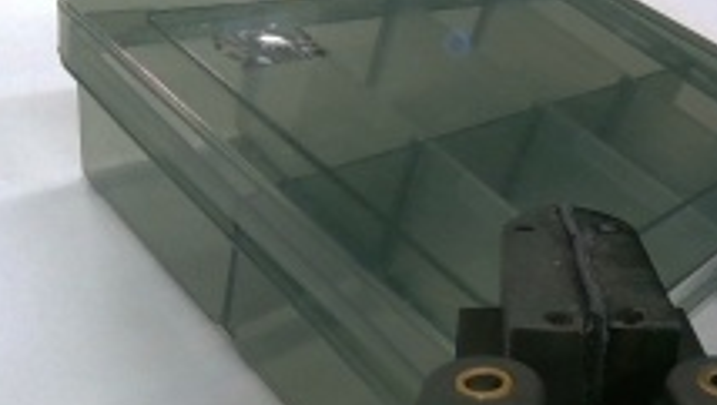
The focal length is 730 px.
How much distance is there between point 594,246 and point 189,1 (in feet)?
0.41

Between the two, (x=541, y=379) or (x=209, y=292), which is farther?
(x=209, y=292)

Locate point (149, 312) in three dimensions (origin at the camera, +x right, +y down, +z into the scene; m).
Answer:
(-0.044, 0.024, 0.166)

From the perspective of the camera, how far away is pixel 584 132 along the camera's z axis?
19.1 cm

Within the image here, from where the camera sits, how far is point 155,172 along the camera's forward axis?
163 mm

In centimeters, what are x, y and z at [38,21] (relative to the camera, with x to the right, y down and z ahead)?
(-9.7, -5.5, 25.1)

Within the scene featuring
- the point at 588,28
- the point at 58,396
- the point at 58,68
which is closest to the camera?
the point at 58,396

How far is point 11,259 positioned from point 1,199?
0.02 meters

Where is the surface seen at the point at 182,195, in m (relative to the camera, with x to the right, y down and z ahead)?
(-0.035, -0.001, 0.158)

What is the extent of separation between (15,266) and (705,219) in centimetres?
15.7

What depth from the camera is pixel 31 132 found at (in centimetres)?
20.7

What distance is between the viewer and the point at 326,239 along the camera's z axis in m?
0.13

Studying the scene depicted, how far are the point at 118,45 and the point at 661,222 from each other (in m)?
0.13

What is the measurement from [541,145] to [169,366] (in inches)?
4.32

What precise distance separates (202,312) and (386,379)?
0.215 ft

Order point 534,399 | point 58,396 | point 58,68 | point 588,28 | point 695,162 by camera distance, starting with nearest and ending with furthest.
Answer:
1. point 534,399
2. point 58,396
3. point 695,162
4. point 58,68
5. point 588,28

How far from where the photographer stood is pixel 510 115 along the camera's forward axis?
19.1cm

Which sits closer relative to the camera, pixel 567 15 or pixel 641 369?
pixel 641 369

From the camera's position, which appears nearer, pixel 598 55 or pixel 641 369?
pixel 641 369

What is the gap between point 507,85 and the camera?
0.678 feet

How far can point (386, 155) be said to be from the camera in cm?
16.3

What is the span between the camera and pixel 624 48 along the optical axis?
0.830 ft

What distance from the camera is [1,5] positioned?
253 mm
